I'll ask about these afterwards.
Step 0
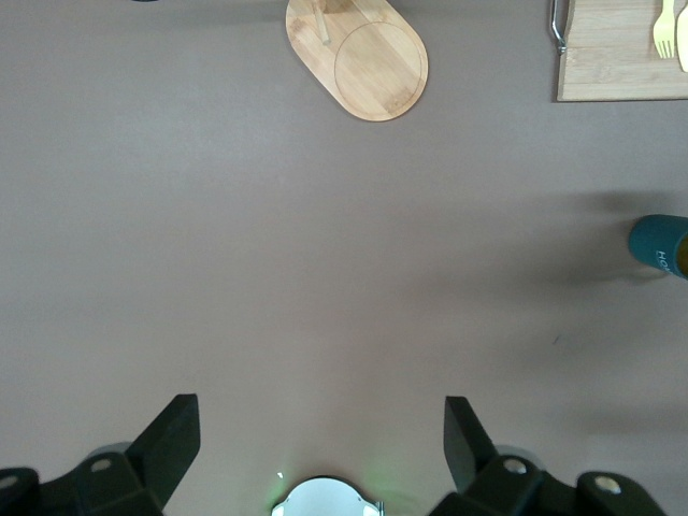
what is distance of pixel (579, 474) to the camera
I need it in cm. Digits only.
71.5
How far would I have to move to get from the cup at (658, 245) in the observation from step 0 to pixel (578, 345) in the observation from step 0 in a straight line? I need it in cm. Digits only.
19.4
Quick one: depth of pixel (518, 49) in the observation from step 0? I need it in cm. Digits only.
56.9
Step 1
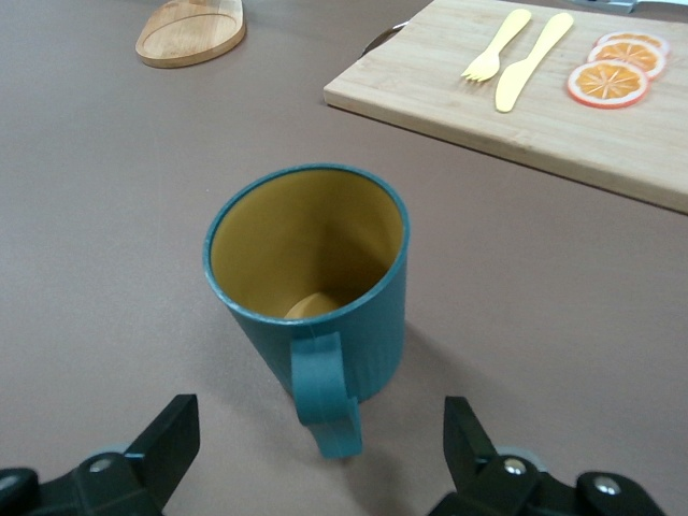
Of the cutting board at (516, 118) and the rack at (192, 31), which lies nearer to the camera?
cutting board
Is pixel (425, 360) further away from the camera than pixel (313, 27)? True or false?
False.
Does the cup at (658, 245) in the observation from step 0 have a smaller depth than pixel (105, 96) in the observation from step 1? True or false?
False.
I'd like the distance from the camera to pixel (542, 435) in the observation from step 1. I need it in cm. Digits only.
19.7
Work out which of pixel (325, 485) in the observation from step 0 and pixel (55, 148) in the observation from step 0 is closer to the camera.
pixel (55, 148) in the observation from step 0
